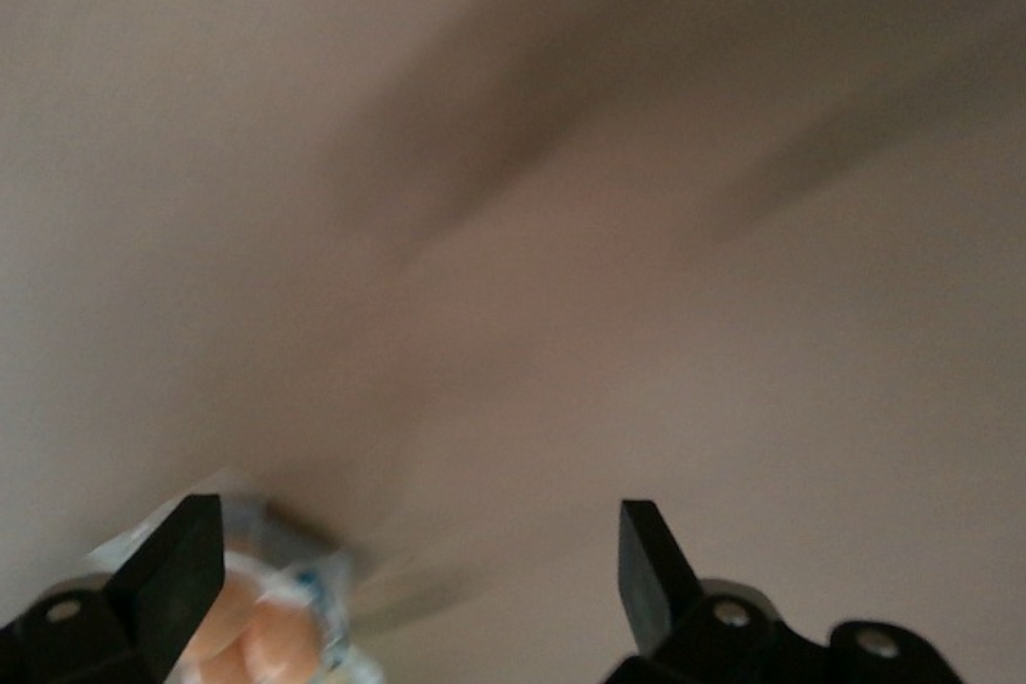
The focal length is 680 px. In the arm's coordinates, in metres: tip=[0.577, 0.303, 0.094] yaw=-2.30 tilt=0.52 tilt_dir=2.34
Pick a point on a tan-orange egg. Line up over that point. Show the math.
Tan-orange egg: pixel (225, 622)
Where the gripper would land: (449, 271)
Error right in the picture ≈ -0.120 m
Error up in the picture ≈ -0.208 m
Picture right, in the arm's axes = (cos(yaw), sin(yaw)) = (cos(-2.30), sin(-2.30)) = (-0.666, -0.746)
Picture up, in the arm's axes = (-sin(yaw), cos(yaw)) = (0.746, -0.666)
Move = error right · picture right + error up · picture up = -0.120 · (-0.666, -0.746) + (-0.208) · (0.746, -0.666) = (-0.075, 0.228) m
Target = tip + move = (0.577, 0.303) + (-0.075, 0.228) = (0.502, 0.531) m
Length of the move = √((-0.075)² + 0.228²) = 0.240 m
Lined up before moving (within 0.02 m)? 0.240 ≥ 0.02, so no
